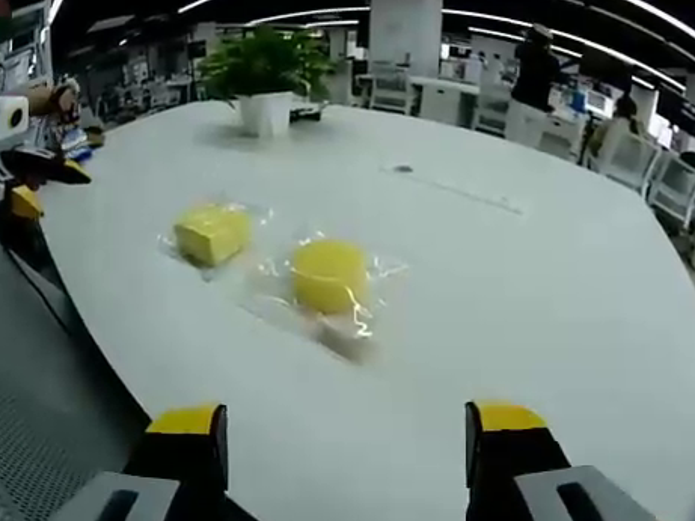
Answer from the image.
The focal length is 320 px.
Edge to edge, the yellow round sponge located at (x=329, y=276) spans 2.7 inches.
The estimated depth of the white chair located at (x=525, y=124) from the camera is 86.1 inches.
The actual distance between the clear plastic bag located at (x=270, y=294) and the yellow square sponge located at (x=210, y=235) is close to 3.9 inches.
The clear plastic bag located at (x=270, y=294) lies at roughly 12.9 inches from the camera.
